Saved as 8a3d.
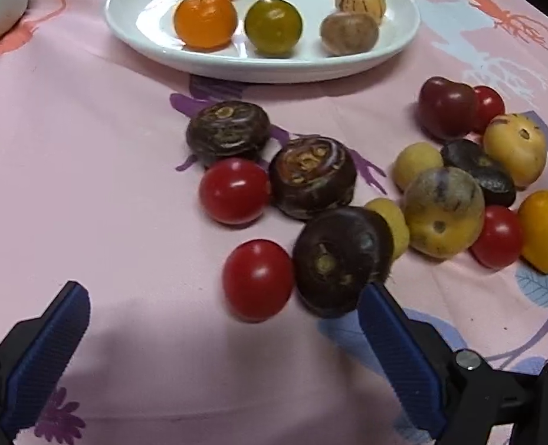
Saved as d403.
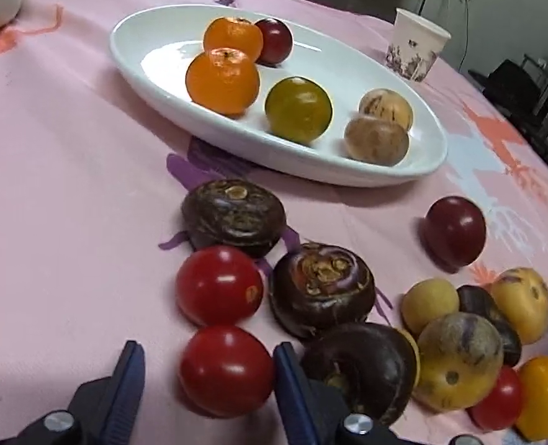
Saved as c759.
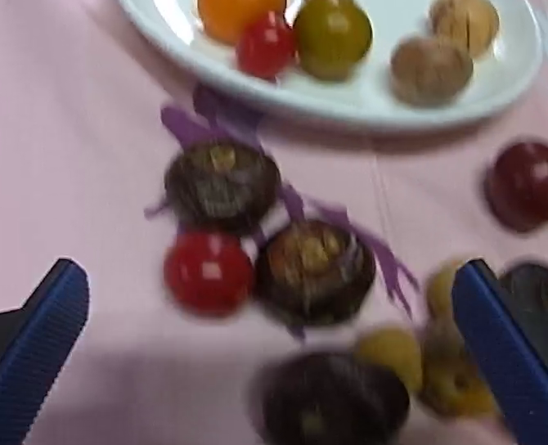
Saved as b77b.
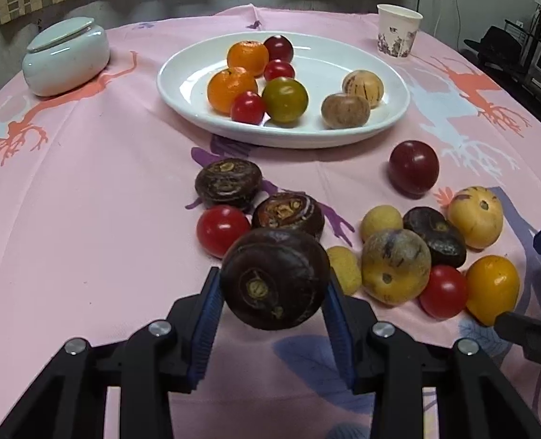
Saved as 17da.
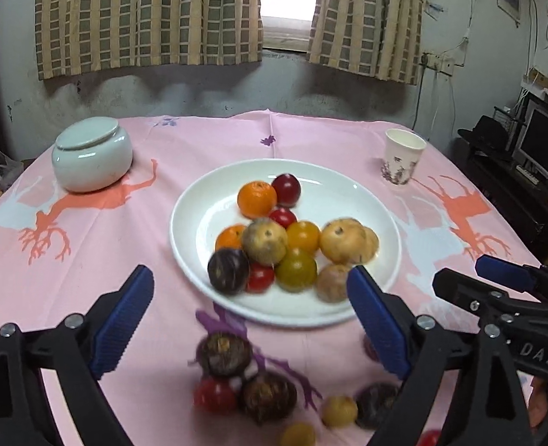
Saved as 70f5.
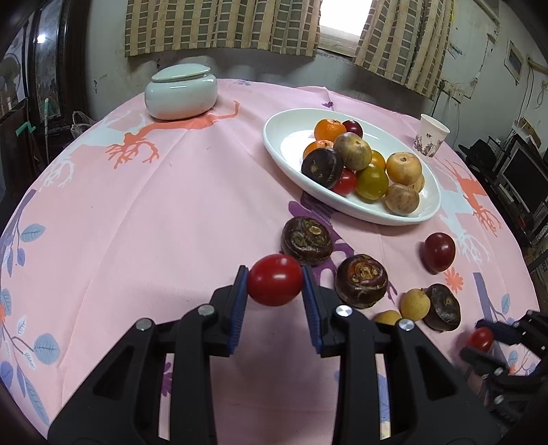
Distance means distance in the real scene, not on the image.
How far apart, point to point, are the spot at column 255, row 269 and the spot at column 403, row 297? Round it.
5 in
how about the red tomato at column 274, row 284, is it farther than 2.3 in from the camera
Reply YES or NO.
YES
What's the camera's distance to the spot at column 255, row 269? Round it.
4 in
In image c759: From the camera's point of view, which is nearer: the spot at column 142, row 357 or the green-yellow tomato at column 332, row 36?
the spot at column 142, row 357
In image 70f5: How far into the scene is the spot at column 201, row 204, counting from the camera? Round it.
7 in
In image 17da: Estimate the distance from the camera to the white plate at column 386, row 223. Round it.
12 in
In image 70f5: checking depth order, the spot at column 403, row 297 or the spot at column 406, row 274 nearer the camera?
the spot at column 403, row 297
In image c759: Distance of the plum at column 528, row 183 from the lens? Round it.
8 in
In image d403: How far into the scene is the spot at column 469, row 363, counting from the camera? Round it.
5 in
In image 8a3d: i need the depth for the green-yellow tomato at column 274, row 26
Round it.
8 in
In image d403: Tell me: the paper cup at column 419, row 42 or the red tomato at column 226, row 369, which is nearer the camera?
the red tomato
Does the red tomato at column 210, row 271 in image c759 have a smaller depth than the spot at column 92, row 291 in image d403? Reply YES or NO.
NO
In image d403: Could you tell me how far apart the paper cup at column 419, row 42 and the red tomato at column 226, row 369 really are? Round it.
17 in
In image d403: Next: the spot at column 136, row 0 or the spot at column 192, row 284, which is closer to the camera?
the spot at column 192, row 284
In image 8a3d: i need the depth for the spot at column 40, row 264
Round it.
6 in
